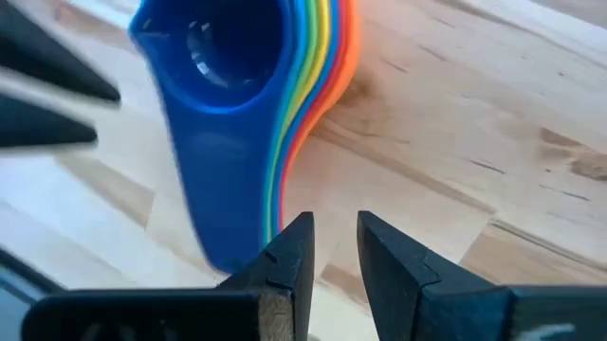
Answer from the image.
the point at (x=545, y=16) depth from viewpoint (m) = 0.133
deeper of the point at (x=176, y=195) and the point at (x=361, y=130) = point at (x=176, y=195)
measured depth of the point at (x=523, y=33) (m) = 0.137
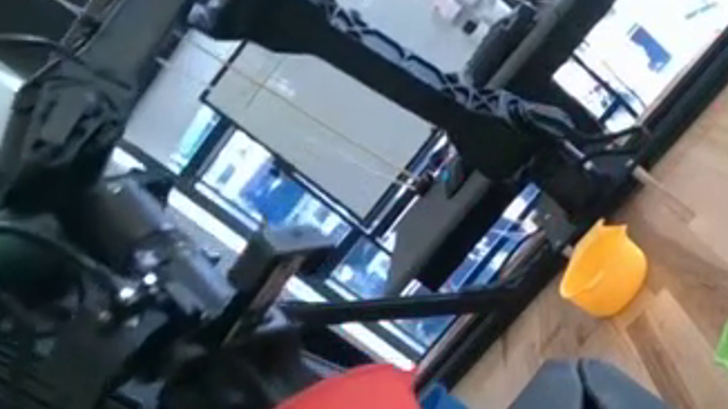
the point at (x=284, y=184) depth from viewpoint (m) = 3.406
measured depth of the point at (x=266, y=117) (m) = 3.106
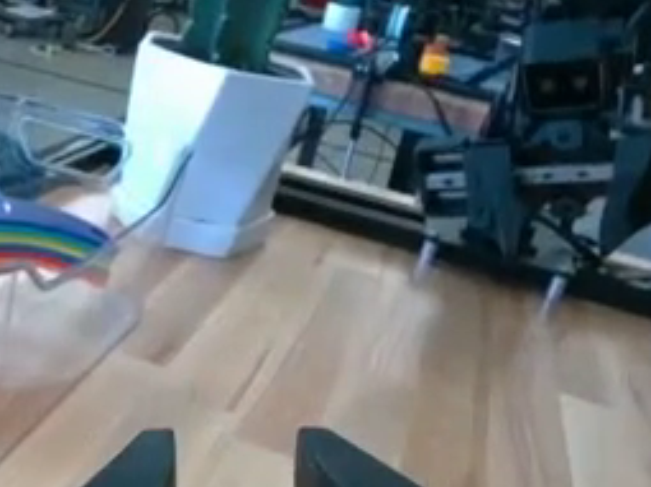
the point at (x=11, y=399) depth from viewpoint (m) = 0.387
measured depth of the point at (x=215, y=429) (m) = 0.413
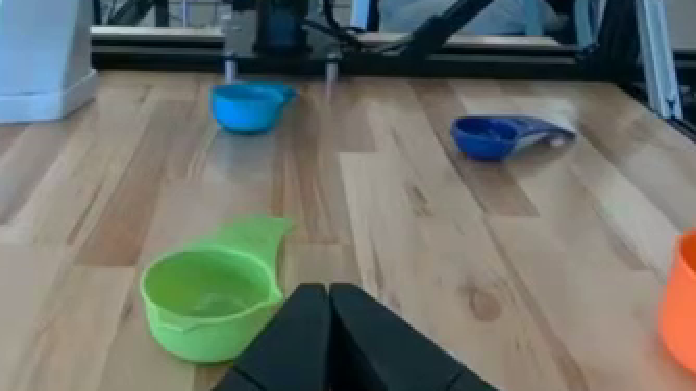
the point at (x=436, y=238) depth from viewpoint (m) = 0.443
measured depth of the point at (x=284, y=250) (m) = 0.416
